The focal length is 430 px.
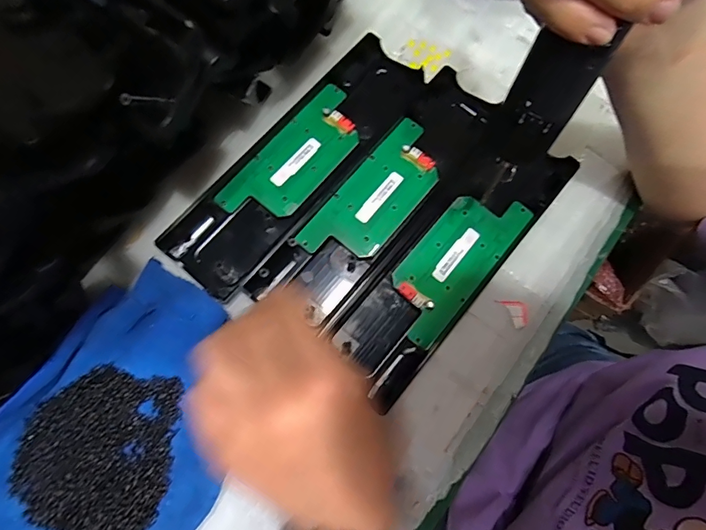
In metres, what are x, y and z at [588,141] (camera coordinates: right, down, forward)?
(0.198, -0.104, 0.359)

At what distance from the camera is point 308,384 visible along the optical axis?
192 millimetres

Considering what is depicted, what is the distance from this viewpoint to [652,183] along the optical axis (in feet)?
1.026

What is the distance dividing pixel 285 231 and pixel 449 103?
177 mm

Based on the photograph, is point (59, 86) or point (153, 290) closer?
point (59, 86)

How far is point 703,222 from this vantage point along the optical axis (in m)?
0.319

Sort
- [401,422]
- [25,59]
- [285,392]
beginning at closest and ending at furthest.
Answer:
[285,392] → [25,59] → [401,422]

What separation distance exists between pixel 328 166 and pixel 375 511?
0.794 feet

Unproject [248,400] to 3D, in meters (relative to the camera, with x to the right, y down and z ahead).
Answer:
(-0.047, 0.061, 0.191)

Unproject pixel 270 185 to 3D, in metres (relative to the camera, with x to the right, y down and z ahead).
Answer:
(-0.065, -0.062, 0.334)

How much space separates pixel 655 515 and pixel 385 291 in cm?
20.1

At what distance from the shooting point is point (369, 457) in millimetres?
218

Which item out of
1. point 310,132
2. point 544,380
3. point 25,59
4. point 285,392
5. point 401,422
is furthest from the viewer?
point 544,380

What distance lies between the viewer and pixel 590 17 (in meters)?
0.167

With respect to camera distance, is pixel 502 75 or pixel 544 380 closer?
pixel 502 75

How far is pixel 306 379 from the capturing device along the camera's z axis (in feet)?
0.636

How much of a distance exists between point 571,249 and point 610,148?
3.87 inches

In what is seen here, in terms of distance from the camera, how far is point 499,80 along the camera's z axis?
375 millimetres

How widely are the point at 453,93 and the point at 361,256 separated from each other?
0.164 metres

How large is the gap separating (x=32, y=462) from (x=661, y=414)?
1.307 feet

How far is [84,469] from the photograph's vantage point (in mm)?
281

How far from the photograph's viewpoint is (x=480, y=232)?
1.081 feet
